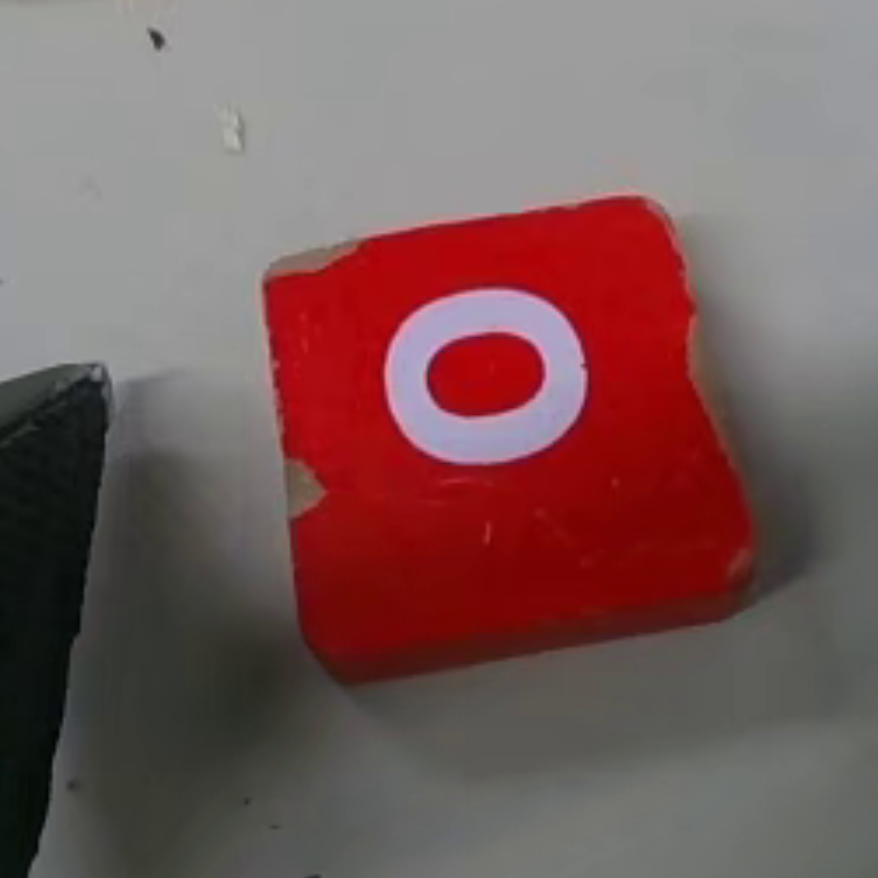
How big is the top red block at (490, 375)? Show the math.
Real size: about 3.3 cm
Edges: (464, 224), (539, 647)
Size in pixels = sqrt((539 - 464)^2 + (647 - 224)^2) = 430 px
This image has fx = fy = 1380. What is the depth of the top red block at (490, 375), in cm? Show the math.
Depth = focal length * real size / size in pixels = 1380 * 3.3 / 430 = 10.6 cm
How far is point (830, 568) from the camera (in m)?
0.105
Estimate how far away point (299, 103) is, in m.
0.130
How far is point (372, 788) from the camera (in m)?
0.100
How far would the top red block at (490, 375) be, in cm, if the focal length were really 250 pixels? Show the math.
Depth = focal length * real size / size in pixels = 250 * 3.3 / 430 = 1.9 cm
